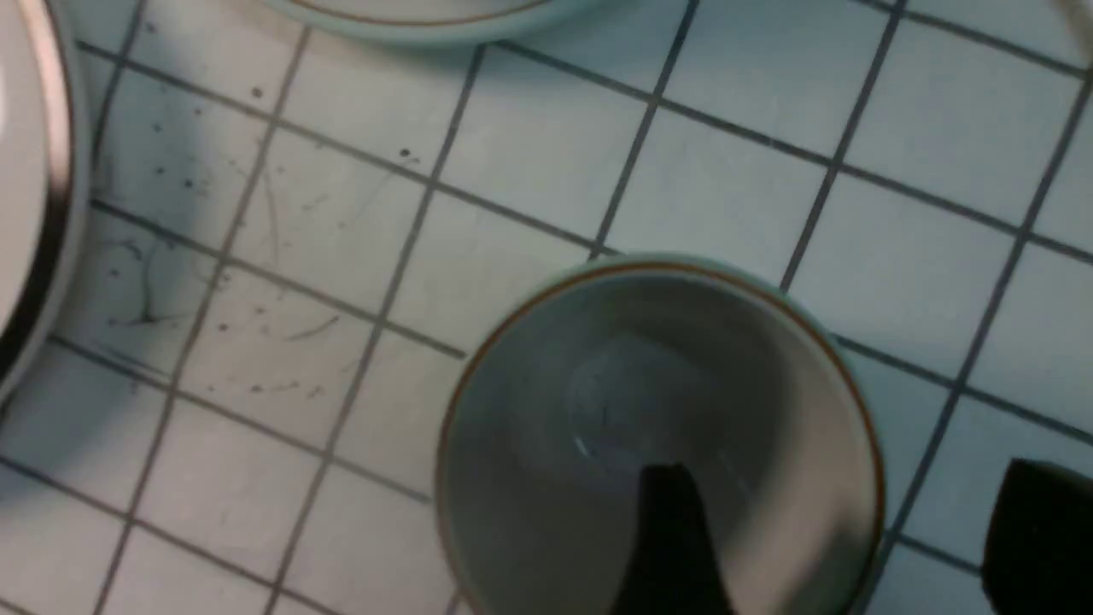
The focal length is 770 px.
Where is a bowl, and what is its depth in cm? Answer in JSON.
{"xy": [654, 364], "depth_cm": 19.9}
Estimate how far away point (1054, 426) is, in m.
0.19
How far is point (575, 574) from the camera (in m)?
0.16
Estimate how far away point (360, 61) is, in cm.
21.2
